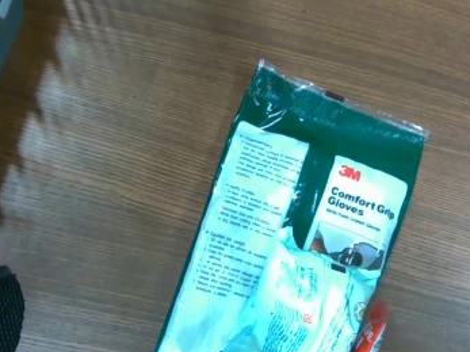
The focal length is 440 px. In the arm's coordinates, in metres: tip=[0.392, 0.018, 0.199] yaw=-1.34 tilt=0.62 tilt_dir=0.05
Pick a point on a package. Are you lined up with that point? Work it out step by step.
Package: pixel (314, 176)
Where the gripper would land if lowered straight down: (212, 230)
Offset right in the image: about 0.069 m
Offset up in the image: about 0.035 m
Image right, in the arm's axes = (cos(yaw), sin(yaw)) = (cos(-1.34), sin(-1.34)) = (0.229, -0.973)
Image up, in the arm's axes = (-sin(yaw), cos(yaw)) = (0.973, 0.229)
Move = offset right * image right + offset up * image up = 0.069 * (0.229, -0.973) + 0.035 * (0.973, 0.229) = (0.050, -0.059) m
New position = tip + move = (0.392, 0.018) + (0.050, -0.059) = (0.442, -0.041) m
Distance to move = sqrt(0.050^2 + (-0.059)^2) = 0.077 m
Lined up (within 0.02 m)? 0.077 >= 0.02, so no
